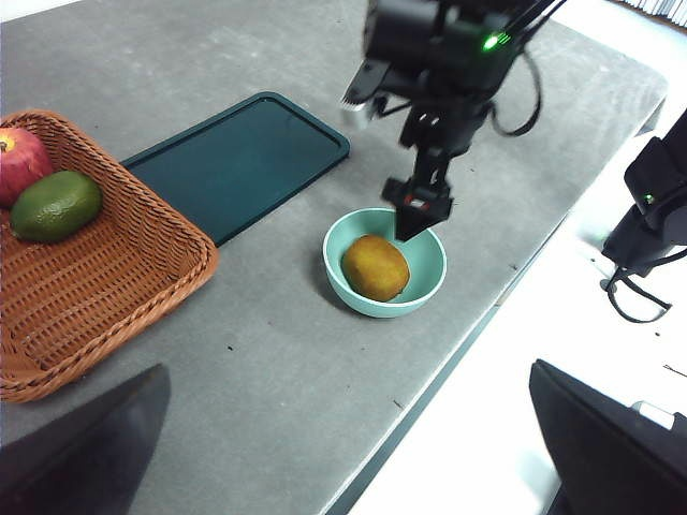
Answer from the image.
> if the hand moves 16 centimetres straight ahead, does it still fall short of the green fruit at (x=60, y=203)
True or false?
True
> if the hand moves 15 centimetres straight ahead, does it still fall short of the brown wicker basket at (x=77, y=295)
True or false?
True
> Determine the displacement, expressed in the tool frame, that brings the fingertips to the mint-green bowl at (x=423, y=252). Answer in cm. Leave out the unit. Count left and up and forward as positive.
[-7.3, -10.0, 36.8]
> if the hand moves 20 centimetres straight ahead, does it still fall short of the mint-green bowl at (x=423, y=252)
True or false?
True
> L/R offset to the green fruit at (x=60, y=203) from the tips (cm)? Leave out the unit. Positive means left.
26.7
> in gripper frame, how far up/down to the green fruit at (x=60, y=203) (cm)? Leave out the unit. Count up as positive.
-3.9
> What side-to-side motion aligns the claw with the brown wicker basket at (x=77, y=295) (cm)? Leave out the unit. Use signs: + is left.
24.9
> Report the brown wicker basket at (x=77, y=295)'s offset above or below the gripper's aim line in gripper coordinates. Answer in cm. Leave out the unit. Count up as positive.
-11.6
